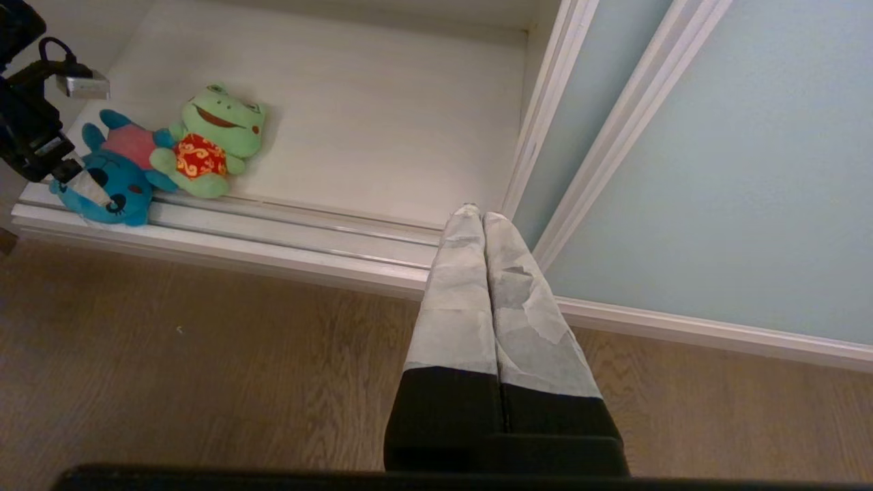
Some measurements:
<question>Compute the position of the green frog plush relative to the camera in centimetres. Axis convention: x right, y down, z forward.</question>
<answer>(-37.8, -17.3, 70.6)</answer>
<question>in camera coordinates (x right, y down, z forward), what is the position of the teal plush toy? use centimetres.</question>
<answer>(-49.3, -10.4, 67.8)</answer>
